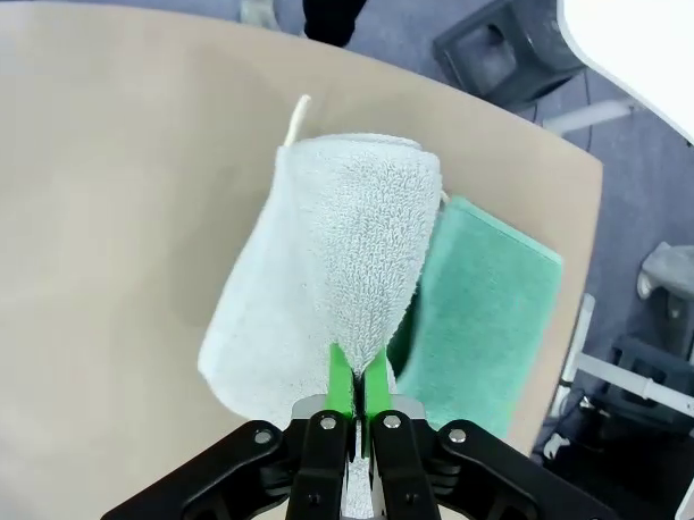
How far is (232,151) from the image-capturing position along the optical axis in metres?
0.31

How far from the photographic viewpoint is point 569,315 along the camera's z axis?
1.251 feet

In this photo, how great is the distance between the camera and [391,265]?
13.1 centimetres

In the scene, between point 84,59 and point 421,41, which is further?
point 421,41

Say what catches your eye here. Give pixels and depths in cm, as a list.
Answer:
- towel (333, 278): 13.6 cm

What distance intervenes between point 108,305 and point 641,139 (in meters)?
2.00

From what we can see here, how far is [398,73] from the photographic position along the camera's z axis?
0.33 metres

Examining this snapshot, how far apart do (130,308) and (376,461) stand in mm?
278

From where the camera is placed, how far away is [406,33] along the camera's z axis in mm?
1247

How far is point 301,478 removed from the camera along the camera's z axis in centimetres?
8.4

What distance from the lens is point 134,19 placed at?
0.28m

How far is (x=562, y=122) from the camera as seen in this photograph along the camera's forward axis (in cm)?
76.8

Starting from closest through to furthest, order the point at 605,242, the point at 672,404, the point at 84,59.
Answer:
the point at 84,59
the point at 672,404
the point at 605,242

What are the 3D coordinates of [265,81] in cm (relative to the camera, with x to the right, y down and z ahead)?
(-6.7, -14.7, 31.1)

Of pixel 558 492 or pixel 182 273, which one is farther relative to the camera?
pixel 182 273

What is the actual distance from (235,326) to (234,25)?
0.824 feet

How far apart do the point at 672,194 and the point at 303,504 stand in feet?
7.12

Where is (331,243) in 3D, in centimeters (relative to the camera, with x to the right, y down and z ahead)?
(-0.5, -0.5, 13.6)
